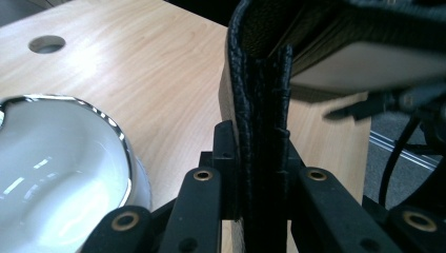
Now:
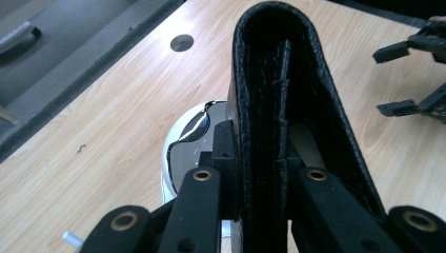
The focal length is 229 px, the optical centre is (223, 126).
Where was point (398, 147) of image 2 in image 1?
hidden
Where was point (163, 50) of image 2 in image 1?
[15, 49]
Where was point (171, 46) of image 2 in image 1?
[31, 47]
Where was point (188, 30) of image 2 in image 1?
[60, 32]
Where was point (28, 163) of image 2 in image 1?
out of view
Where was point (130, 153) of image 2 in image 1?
out of view
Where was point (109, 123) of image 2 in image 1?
out of view
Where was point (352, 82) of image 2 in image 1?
hidden
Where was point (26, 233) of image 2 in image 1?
out of view
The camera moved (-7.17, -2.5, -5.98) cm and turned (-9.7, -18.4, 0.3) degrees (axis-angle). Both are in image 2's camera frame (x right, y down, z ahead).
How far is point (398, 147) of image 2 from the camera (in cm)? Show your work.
In image 1: hidden, so can't triangulate
Depth by eye: about 31.5 cm
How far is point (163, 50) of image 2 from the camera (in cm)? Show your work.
In image 1: (15, 49)
Lens distortion: small
With the camera's turn undone = (15, 49) rotated by (9.7, 18.4, -0.3) degrees = (113, 24)
Parallax in x = 113 - 163 = -50 px
Pixels from centre = 113 - 223 = -110 px
Depth = (focal length * move right - pixels from centre * move ahead) / parallax = (229 * (-7.17) - (-110) * (-5.98)) / (-50) = (-1641.93 - 657.8) / (-50) = -2299.73 / (-50) = 46.0 cm
